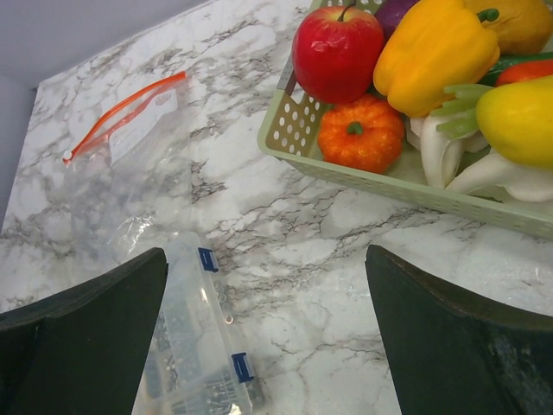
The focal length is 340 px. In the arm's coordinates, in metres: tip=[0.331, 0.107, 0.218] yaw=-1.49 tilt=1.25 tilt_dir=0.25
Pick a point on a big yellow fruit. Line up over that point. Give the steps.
Big yellow fruit: at (523, 28)
Spot straight below the gripper: (371, 293)
Error right in the picture: about 0.154 m
Error up in the picture: about 0.189 m
Picture right, in the arm's axes = (cos(yaw), sin(yaw)) = (cos(-1.49), sin(-1.49)) = (0.081, -0.997)
Picture up, in the arm's axes = (-sin(yaw), cos(yaw)) = (0.997, 0.081)
Move = error right * picture right + error up * picture up = 0.154 * (0.081, -0.997) + 0.189 * (0.997, 0.081) = (0.201, -0.138) m
New position = tip + move = (0.331, 0.107) + (0.201, -0.138) = (0.532, -0.031) m
Length of the move = sqrt(0.201^2 + (-0.138)^2) = 0.244 m
Lined up already (within 0.02 m)? 0.244 >= 0.02, so no
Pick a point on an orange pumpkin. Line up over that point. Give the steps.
Orange pumpkin: at (361, 133)
Spot straight below the gripper: (371, 293)
Error right in the picture: about 0.020 m (as if seen from straight overhead; perspective puts the point's pixel left of the landing spot)
Error up in the picture: about 0.132 m
Picture right, in the arm's axes = (cos(yaw), sin(yaw)) = (cos(-1.49), sin(-1.49)) = (0.081, -0.997)
Picture up, in the arm's axes = (-sin(yaw), cos(yaw)) = (0.997, 0.081)
Move = error right * picture right + error up * picture up = 0.020 * (0.081, -0.997) + 0.132 * (0.997, 0.081) = (0.133, -0.009) m
New position = tip + move = (0.331, 0.107) + (0.133, -0.009) = (0.464, 0.098) m
Length of the move = sqrt(0.133^2 + (-0.009)^2) = 0.133 m
Lined up already (within 0.02 m)? 0.133 >= 0.02, so no
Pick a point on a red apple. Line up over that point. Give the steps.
Red apple: at (337, 47)
Spot straight below the gripper: (371, 293)
Error right in the picture: about 0.020 m (as if seen from straight overhead; perspective puts the point's pixel left of the landing spot)
Error up in the picture: about 0.177 m
Picture right, in the arm's axes = (cos(yaw), sin(yaw)) = (cos(-1.49), sin(-1.49)) = (0.081, -0.997)
Picture up, in the arm's axes = (-sin(yaw), cos(yaw)) = (0.997, 0.081)
Move = error right * picture right + error up * picture up = 0.020 * (0.081, -0.997) + 0.177 * (0.997, 0.081) = (0.178, -0.006) m
New position = tip + move = (0.331, 0.107) + (0.178, -0.006) = (0.509, 0.101) m
Length of the move = sqrt(0.178^2 + (-0.006)^2) = 0.178 m
Lined up already (within 0.02 m)? 0.178 >= 0.02, so no
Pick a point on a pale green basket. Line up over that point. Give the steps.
Pale green basket: at (287, 137)
Spot straight below the gripper: (371, 293)
Error right in the picture: about -0.056 m
Error up in the picture: about 0.152 m
Picture right, in the arm's axes = (cos(yaw), sin(yaw)) = (cos(-1.49), sin(-1.49)) = (0.081, -0.997)
Picture up, in the arm's axes = (-sin(yaw), cos(yaw)) = (0.997, 0.081)
Move = error right * picture right + error up * picture up = -0.056 * (0.081, -0.997) + 0.152 * (0.997, 0.081) = (0.147, 0.068) m
New position = tip + move = (0.331, 0.107) + (0.147, 0.068) = (0.478, 0.175) m
Length of the move = sqrt(0.147^2 + 0.068^2) = 0.162 m
Lined up already (within 0.02 m)? 0.162 >= 0.02, so no
